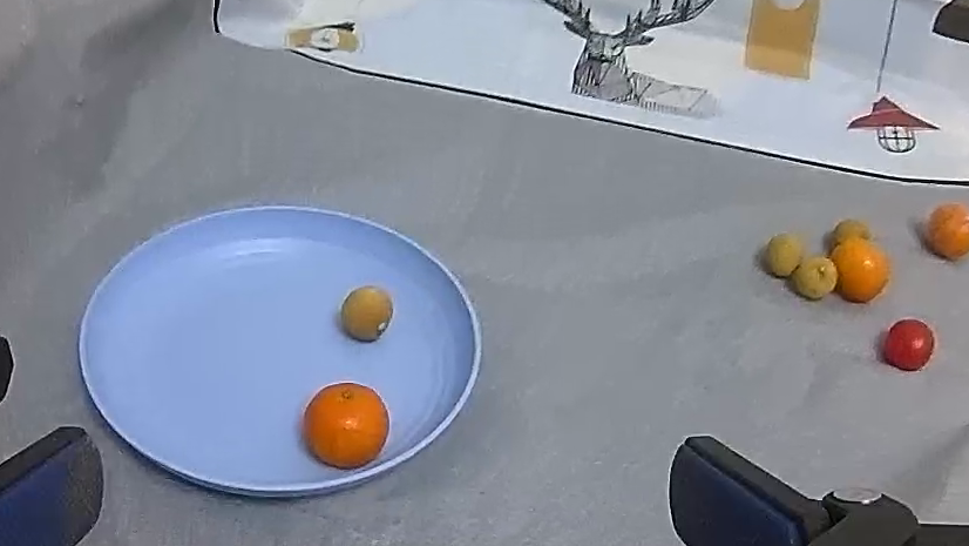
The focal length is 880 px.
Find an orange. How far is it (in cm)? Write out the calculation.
Position in the image: (346, 422)
Edge pixels: (346, 383), (346, 469)
Size in the image = 469 - 383 = 86 px
Actual size ≈ 3.8 cm
Depth = focal length * actual size / size in the image = 880 * 3.8 / 86 = 38.9 cm
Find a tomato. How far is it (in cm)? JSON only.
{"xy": [907, 343], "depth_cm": 43.1}
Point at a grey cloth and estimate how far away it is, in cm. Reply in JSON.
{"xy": [92, 115], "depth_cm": 52.1}
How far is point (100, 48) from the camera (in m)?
0.521
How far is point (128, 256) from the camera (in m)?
0.449
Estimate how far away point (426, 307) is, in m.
0.452
